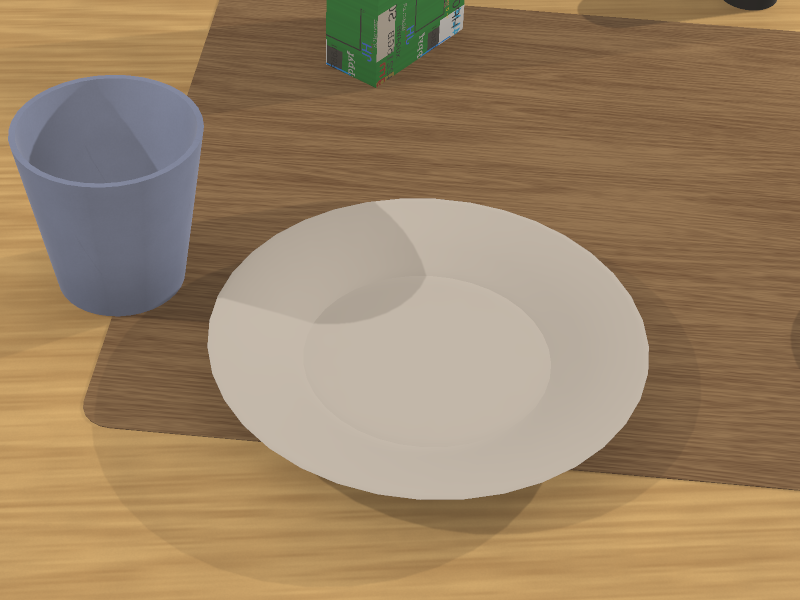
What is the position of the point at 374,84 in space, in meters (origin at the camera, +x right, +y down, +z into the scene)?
(-0.015, -0.126, 0.928)

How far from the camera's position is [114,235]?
730mm

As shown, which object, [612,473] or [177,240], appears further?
[177,240]

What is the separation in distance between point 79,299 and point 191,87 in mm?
200

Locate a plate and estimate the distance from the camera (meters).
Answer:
[428, 349], 0.758 meters

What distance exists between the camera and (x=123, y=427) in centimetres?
71.8

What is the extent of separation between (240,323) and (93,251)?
7.6 centimetres

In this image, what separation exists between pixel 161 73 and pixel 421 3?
0.16m

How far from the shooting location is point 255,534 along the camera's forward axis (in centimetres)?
67.5

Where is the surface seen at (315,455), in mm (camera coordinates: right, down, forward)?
(-37, 68, 688)

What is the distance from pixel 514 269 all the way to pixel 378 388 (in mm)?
106

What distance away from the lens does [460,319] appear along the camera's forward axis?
0.78 metres

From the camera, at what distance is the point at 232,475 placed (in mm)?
700

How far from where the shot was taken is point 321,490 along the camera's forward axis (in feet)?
2.28

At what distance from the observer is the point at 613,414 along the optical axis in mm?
711

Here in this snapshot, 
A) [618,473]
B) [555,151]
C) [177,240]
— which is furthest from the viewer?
[555,151]

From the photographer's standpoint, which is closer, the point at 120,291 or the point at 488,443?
the point at 488,443

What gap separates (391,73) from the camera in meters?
0.94
